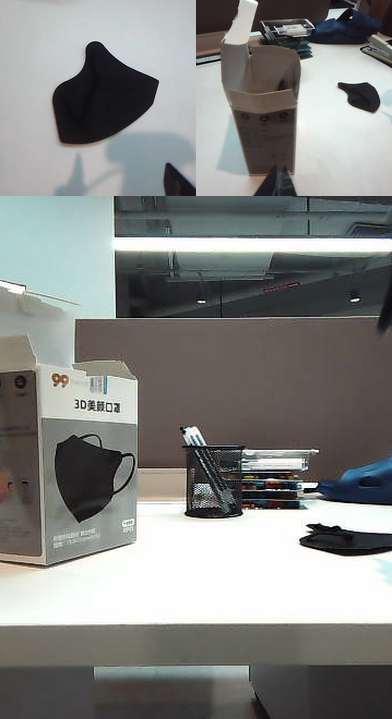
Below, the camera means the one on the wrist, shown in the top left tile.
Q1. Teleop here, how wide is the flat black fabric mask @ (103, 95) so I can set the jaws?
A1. 3.6 inches

